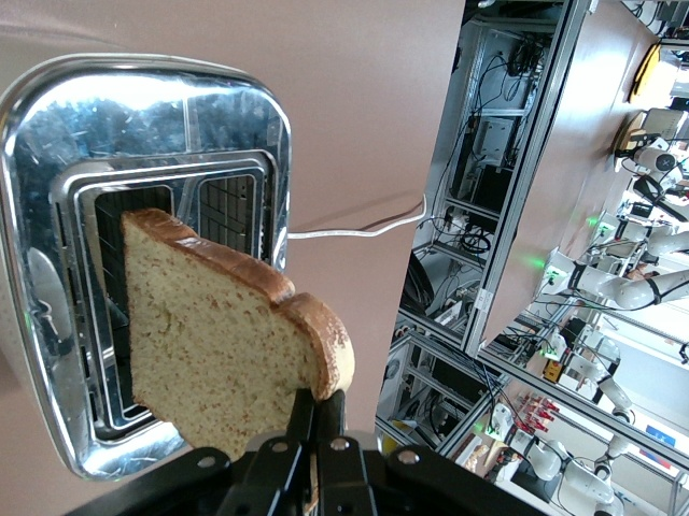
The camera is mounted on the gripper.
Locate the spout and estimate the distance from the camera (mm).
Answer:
No spout visible.
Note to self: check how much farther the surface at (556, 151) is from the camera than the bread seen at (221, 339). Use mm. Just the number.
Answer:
1123
